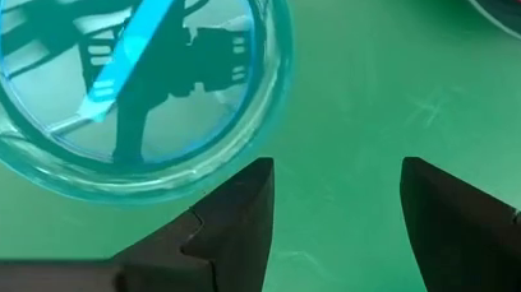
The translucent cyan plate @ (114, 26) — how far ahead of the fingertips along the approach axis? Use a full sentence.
Counting only the direction the gripper points, the translucent cyan plate @ (114, 26) is ahead of the jaw tips by 0.103 metres.
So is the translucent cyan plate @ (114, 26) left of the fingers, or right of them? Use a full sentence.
Aligning the TCP with the translucent cyan plate @ (114, 26) requires a shift to the left.
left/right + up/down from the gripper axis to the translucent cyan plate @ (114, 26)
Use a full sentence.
To center the translucent cyan plate @ (114, 26) on the tool axis, the gripper moves 0.100 metres left and 0.026 metres up.
